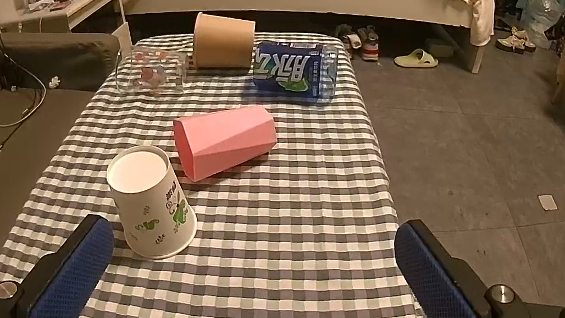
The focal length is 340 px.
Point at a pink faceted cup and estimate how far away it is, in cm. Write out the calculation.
Position in the image: (226, 140)
Opposite edges: (220, 111), (231, 167)
Apparent span = √((231 − 220)² + (167 − 111)²) = 57 px
Real span ≈ 5.8 cm
Depth = focal length × real span ÷ apparent span = 340 × 5.8 ÷ 57 = 34.6 cm
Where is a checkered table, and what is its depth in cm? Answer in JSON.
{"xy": [256, 275], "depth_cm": 26.0}
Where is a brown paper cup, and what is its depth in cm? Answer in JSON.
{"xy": [223, 41], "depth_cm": 48.2}
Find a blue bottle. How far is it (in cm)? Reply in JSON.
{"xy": [294, 74], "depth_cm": 43.2}
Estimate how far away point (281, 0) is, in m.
1.46
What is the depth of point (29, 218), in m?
0.30
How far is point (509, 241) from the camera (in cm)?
75.9
